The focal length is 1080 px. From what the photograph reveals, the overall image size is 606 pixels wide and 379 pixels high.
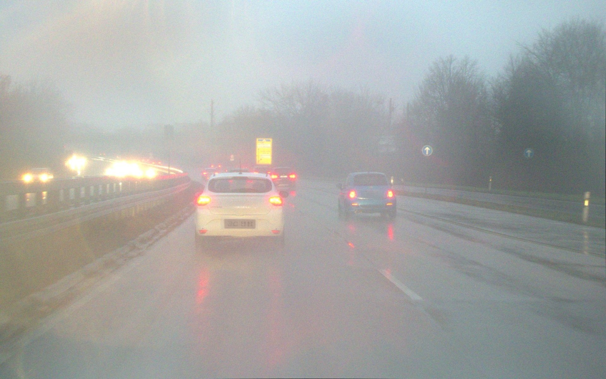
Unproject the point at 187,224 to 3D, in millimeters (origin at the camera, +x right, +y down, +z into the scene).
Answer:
(-2040, 688, 19421)

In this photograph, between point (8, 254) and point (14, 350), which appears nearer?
point (14, 350)

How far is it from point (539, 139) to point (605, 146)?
4305 millimetres

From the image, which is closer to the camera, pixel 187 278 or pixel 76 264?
pixel 76 264

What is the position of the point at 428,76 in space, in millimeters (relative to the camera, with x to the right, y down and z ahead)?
(7399, -6298, 62957)

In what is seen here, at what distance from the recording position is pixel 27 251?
18308 millimetres

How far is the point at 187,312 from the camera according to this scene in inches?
759

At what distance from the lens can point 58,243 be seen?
63.4ft

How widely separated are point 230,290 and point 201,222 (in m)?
1.31

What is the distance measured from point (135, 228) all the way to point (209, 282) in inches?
276

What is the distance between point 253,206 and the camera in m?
19.5

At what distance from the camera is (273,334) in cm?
1939

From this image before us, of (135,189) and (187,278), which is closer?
(187,278)

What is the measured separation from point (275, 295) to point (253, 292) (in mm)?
386

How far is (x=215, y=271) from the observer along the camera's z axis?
1937cm

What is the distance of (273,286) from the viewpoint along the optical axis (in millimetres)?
19415

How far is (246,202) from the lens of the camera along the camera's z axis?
64.0 feet

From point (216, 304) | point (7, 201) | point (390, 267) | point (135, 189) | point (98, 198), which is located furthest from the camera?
point (390, 267)

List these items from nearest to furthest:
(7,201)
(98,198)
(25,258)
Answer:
(7,201) → (25,258) → (98,198)

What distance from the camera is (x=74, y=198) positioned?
2076cm

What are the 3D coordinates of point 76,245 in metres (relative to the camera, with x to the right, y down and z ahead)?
(-4.17, 1.11, 20.08)

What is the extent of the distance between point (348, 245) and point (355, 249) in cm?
25

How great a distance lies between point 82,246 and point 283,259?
377 centimetres
